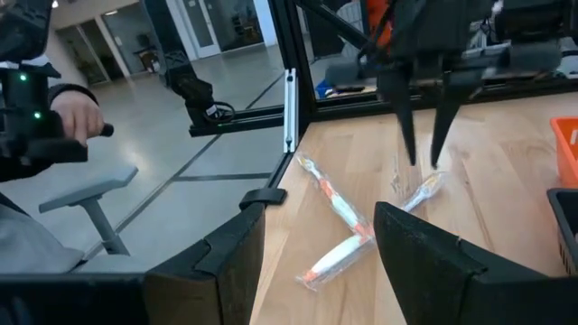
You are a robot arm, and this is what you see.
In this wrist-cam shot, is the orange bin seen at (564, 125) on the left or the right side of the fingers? Right
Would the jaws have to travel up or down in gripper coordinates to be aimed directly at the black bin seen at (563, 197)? Down
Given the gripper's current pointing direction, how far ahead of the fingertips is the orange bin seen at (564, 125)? 17.1 centimetres
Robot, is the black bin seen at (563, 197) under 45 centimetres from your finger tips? Yes
